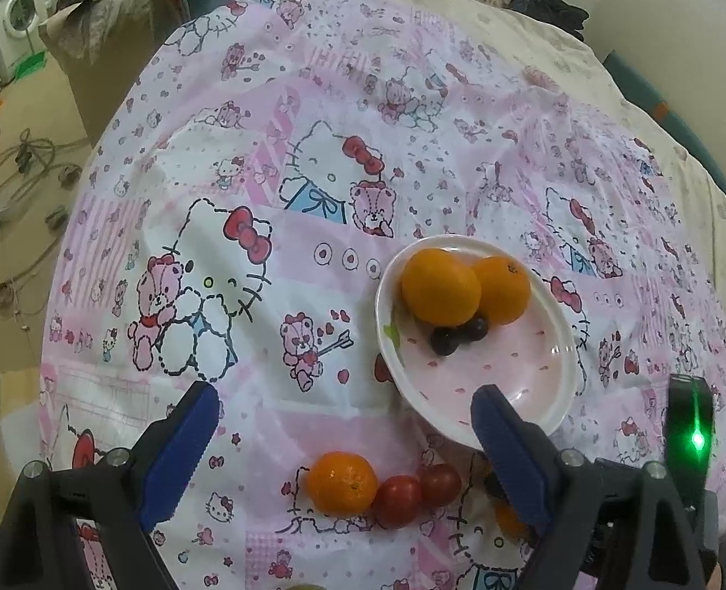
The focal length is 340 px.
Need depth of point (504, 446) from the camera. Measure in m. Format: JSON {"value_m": 0.087}
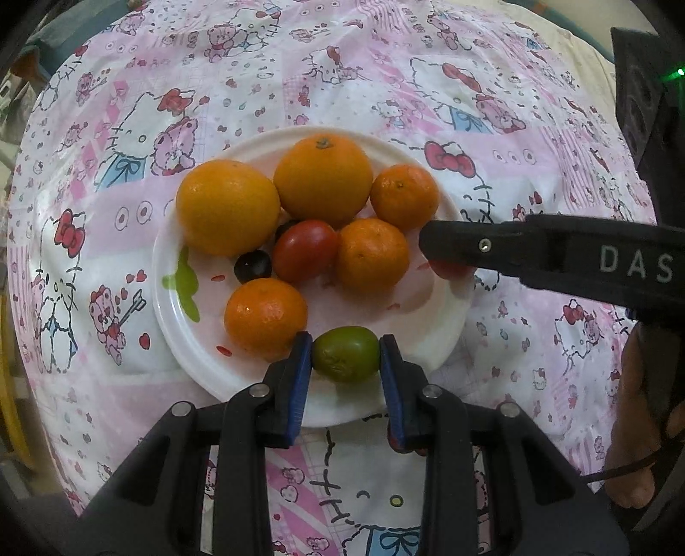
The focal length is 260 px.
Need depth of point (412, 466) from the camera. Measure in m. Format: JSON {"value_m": 0.132}
